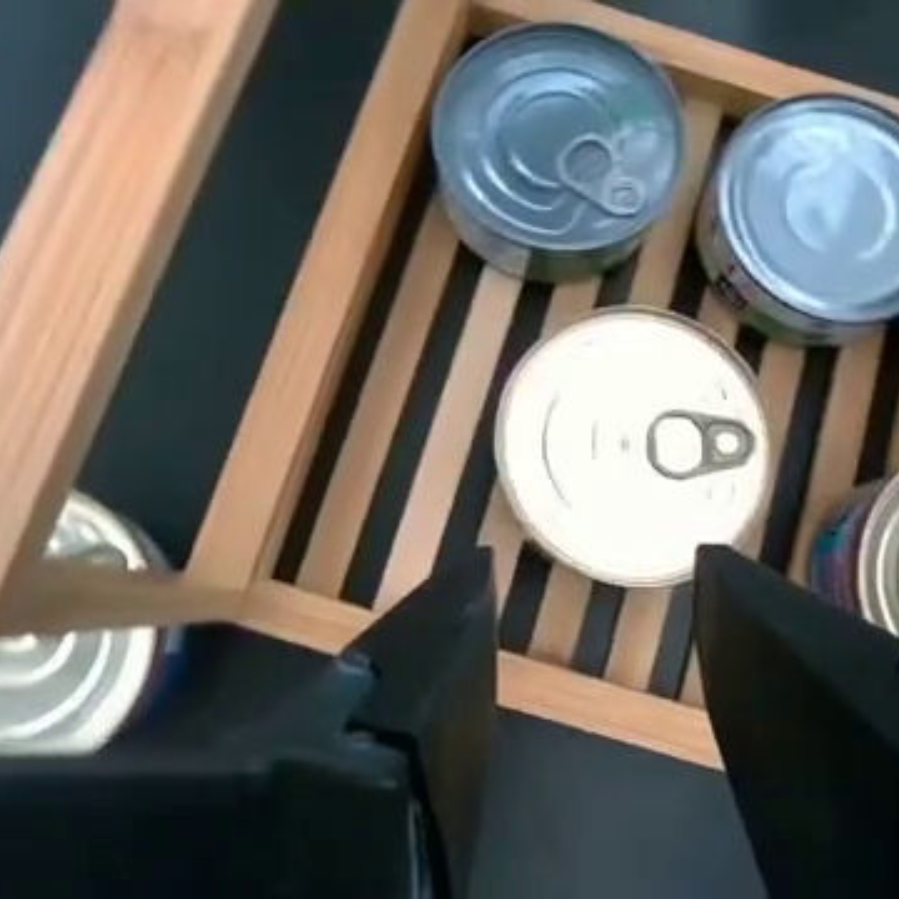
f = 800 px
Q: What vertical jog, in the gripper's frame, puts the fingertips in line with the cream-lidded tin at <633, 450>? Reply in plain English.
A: In the tool frame, the vertical correction needed to align with the cream-lidded tin at <633, 450> is 29 millimeters down.
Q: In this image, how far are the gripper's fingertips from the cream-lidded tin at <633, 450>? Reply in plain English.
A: Right now, the cream-lidded tin at <633, 450> is 137 millimeters from the gripper tips.
